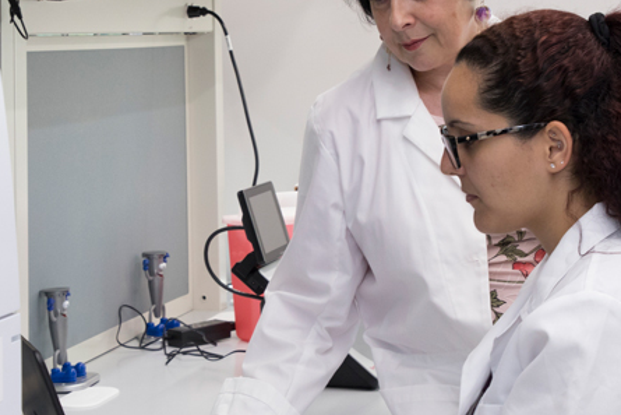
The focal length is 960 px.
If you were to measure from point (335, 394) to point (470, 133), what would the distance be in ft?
2.63

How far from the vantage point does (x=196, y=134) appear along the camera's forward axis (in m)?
2.39

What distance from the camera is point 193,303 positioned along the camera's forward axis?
2.40 meters

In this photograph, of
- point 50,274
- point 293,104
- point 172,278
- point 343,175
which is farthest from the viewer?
point 293,104

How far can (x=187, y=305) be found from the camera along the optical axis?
2.38 m

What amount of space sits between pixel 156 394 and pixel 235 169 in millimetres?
1608

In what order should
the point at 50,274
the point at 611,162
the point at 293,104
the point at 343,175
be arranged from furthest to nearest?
the point at 293,104
the point at 50,274
the point at 343,175
the point at 611,162

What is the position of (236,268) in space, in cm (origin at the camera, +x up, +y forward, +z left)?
(-12, 188, 14)

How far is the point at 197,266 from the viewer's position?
2409 millimetres

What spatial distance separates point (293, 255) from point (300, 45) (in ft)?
5.82

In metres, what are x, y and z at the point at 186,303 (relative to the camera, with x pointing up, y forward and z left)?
(-0.24, 2.37, 0.31)

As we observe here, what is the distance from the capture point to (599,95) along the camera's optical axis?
1.00m

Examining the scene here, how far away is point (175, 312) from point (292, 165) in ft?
3.45

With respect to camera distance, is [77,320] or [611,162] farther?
[77,320]

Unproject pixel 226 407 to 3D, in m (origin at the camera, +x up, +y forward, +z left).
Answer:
(-0.29, 1.41, 0.12)

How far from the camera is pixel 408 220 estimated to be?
146 cm

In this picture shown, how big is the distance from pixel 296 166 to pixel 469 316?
1860 millimetres

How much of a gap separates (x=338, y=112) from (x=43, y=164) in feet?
1.97

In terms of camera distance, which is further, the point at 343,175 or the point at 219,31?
the point at 219,31

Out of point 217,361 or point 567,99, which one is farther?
point 217,361

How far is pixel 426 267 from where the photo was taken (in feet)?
4.73

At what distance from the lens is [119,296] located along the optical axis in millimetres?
2076

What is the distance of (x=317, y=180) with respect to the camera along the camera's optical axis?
1.51m
